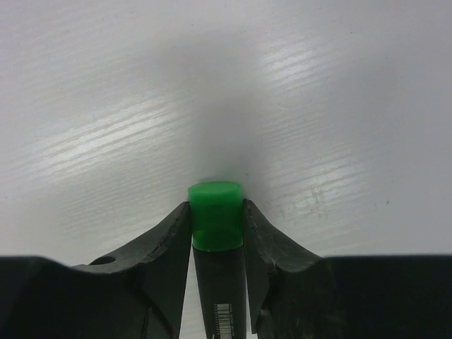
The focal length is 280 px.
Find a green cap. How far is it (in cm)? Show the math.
Position in the image: (215, 201)
Edges: (215, 182), (215, 251)
Size in pixels = 251 - 182 = 69 px
Physical size ≈ 3.4 cm
Distance = focal length · physical size / size in pixels = 280 · 3.4 / 69 = 13.8 cm
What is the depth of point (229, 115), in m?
0.135
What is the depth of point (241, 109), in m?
0.134
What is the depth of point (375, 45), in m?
0.126
